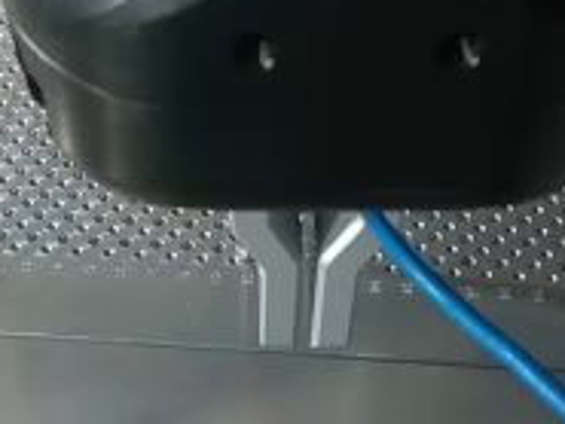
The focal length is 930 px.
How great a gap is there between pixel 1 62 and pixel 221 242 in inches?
9.91

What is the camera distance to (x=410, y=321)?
1.835 ft

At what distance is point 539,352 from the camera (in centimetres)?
54.9

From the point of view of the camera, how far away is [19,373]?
0.516 meters

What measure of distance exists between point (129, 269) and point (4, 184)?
11.7 centimetres

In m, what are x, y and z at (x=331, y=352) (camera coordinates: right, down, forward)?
(0.029, 0.082, 0.539)

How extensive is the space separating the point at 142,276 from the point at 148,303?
23mm

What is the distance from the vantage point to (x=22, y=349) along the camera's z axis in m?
0.529

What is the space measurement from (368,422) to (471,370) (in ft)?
0.240

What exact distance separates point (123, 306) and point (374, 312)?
152mm

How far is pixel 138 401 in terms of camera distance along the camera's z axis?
0.508 metres

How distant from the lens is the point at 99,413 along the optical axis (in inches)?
19.71

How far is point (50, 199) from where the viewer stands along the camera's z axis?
61.6 cm

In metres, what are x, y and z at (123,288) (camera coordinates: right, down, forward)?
(-0.098, 0.047, 0.565)

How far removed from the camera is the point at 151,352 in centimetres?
53.2

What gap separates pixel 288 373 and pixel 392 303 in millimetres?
84

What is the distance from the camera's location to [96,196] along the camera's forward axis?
0.621 metres

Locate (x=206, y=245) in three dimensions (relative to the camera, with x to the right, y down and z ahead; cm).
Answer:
(-4.9, 2.2, 59.4)
